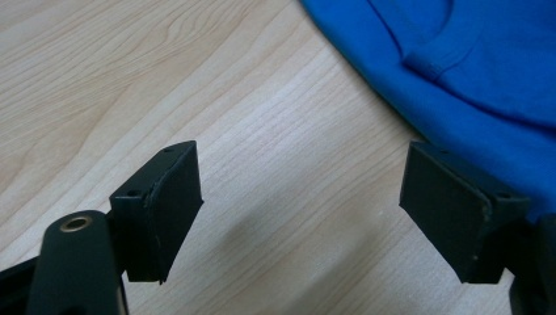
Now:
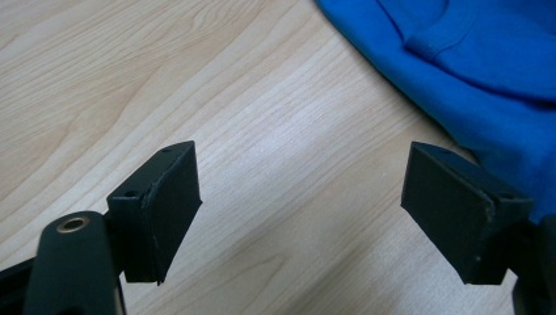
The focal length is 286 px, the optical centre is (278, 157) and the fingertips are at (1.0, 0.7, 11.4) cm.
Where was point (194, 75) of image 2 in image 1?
[168, 95]
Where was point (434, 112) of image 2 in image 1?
[438, 142]
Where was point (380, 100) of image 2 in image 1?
[376, 123]
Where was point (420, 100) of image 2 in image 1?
[421, 126]
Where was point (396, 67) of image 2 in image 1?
[394, 87]
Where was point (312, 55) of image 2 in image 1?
[301, 70]
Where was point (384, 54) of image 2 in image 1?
[381, 71]
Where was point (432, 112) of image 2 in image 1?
[435, 141]
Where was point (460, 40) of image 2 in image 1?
[466, 55]
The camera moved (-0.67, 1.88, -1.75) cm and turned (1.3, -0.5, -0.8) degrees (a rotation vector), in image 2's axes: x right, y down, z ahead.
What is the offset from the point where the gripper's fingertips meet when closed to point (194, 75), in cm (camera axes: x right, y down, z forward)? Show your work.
Match in image 1: (168, 95)
Lens distortion: small
With the camera's turn undone = (168, 95) rotated by (-1.3, 0.5, 0.8) degrees = (172, 100)
Shift in y = 100 - 75 = 25 px
Pixels from centre = 100 - 157 = -57 px
Depth = (focal length * move down - pixels from centre * move ahead) / shift = (286 * 1.88 - (-57) * (-1.75)) / 25 = (537.68 - 99.75) / 25 = 437.93 / 25 = 17.5 cm
Right of the camera = (x - centre x) * depth / focal length = (194 - 278) * 17.5 / 286 = -5.1 cm
Down from the camera = (y - centre y) * depth / focal length = (75 - 157) * 17.5 / 286 = -5.0 cm
Offset = (right, down, depth) - fingertips = (-5.1, -5.0, 17.5) - (1.0, 0.7, 11.4) = (-6.1, -5.7, 6.1) cm
Between the fingers? no
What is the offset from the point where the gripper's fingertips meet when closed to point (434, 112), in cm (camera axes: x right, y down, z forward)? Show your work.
Match in image 1: (438, 142)
Lens distortion: small
With the camera's turn undone = (438, 142) rotated by (-1.3, 0.5, 0.8) degrees = (441, 151)
Shift in y = 151 - 112 = 39 px
Pixels from centre = 151 - 157 = -6 px
Depth = (focal length * move down - pixels from centre * move ahead) / shift = (286 * 1.88 - (-6) * (-1.75)) / 39 = (537.68 - 10.5) / 39 = 527.18 / 39 = 13.5 cm
Right of the camera: about 7.5 cm
Down from the camera: about -2.2 cm
Offset = (right, down, depth) - fingertips = (7.5, -2.2, 13.5) - (1.0, 0.7, 11.4) = (6.5, -2.9, 2.1) cm
Between the fingers? no
